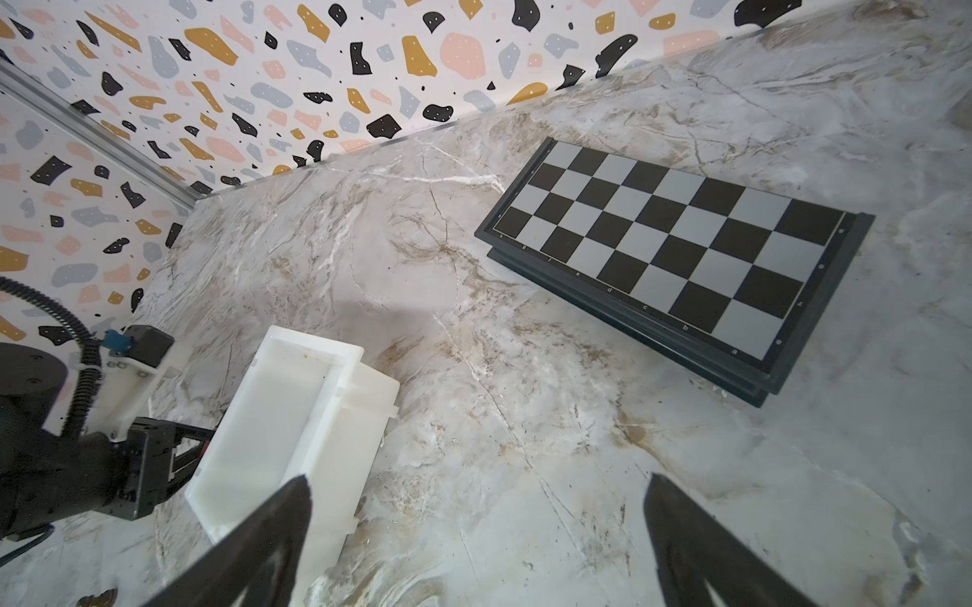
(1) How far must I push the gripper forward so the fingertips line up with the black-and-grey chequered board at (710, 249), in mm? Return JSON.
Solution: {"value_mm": 167}
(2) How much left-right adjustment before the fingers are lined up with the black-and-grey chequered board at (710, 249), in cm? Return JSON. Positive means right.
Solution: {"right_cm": 16.0}
